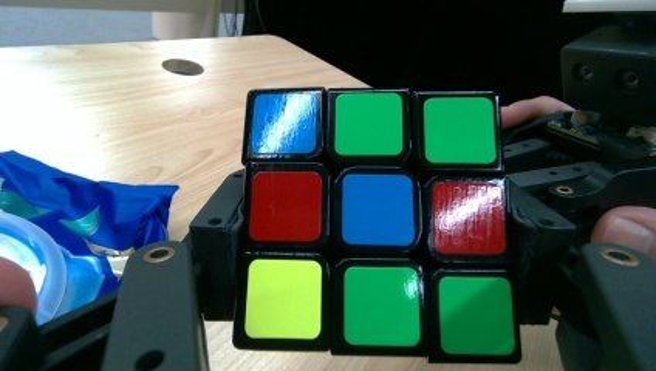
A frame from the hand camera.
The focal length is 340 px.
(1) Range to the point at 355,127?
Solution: 0.081 m
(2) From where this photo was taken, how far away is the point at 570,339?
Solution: 0.065 m
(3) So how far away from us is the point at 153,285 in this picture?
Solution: 0.060 m
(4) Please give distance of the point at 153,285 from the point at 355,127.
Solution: 0.054 m
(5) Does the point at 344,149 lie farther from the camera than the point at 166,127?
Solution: Nope
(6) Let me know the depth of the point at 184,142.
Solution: 0.305 m
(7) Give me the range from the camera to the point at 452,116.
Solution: 0.080 m
